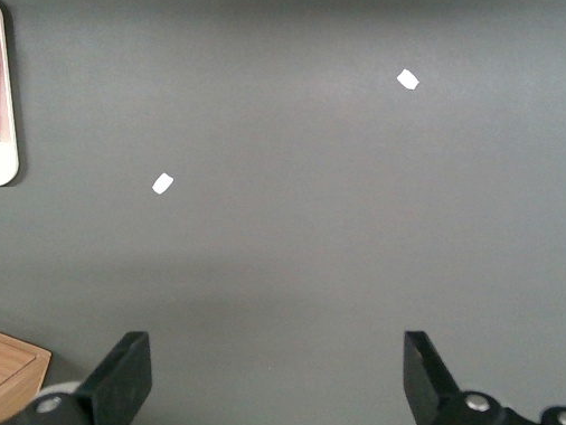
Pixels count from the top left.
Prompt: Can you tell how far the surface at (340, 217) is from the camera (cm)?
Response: ~60.0 cm

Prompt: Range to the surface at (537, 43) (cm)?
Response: ~54.9 cm

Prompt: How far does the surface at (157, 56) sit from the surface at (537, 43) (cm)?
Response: ~48.7 cm

